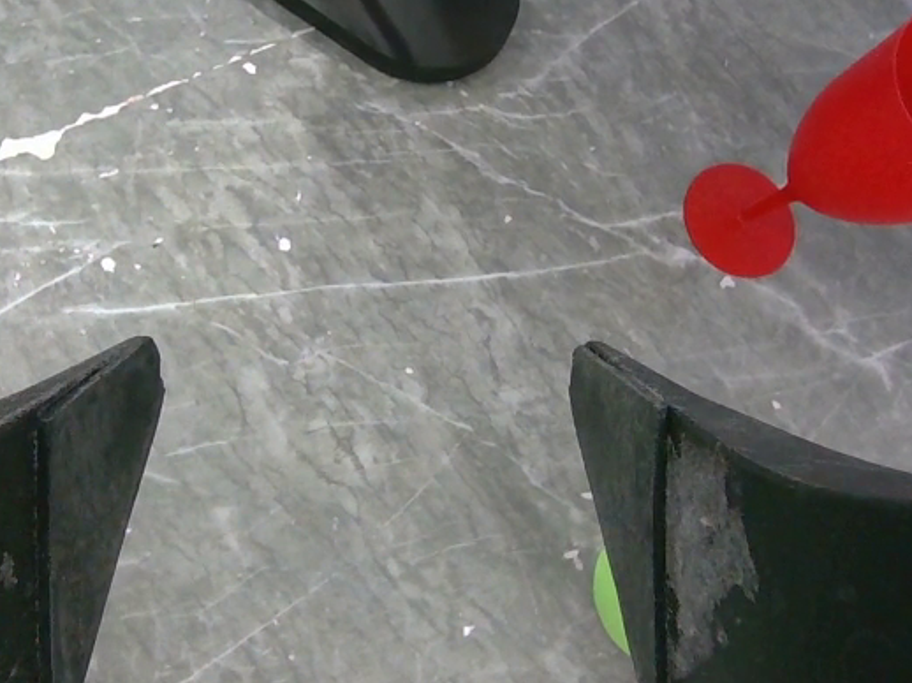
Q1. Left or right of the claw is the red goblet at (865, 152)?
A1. Right.

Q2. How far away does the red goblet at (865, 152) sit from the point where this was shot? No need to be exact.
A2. Approximately 29 cm.

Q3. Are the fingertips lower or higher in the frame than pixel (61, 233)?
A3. Lower.

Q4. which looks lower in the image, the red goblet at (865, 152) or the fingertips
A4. The fingertips.

